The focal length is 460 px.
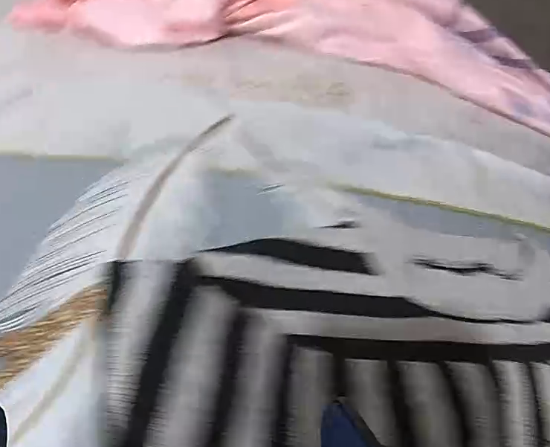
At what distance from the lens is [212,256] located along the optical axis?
0.765ft

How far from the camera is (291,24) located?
1.600 feet

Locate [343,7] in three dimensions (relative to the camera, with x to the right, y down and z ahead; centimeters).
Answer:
(9.1, -25.1, 49.3)

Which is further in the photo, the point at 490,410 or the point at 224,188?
the point at 224,188

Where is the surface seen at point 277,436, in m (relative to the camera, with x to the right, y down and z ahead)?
(0.004, 0.084, 0.170)

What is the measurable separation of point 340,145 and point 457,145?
0.417 ft

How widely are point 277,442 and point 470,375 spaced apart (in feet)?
0.370

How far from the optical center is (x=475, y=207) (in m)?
0.337

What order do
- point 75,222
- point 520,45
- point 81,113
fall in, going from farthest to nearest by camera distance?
point 520,45 → point 81,113 → point 75,222

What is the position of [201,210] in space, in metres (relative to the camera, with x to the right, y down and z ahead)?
(-0.044, -0.008, 0.275)

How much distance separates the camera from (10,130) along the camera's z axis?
0.312 meters

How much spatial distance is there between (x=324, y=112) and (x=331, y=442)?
0.327 meters

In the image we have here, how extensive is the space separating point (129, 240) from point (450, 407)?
0.630 feet

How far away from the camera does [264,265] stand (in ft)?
0.776

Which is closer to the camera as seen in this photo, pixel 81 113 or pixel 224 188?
pixel 224 188

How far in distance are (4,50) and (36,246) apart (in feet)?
1.099

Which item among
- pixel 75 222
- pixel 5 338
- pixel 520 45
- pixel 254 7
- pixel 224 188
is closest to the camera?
pixel 5 338

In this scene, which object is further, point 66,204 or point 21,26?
point 21,26

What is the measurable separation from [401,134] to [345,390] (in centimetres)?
26.3

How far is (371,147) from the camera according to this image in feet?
1.199

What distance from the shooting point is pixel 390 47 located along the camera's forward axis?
1.634 ft

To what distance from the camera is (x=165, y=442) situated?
0.507 feet

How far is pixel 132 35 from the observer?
1.472 ft
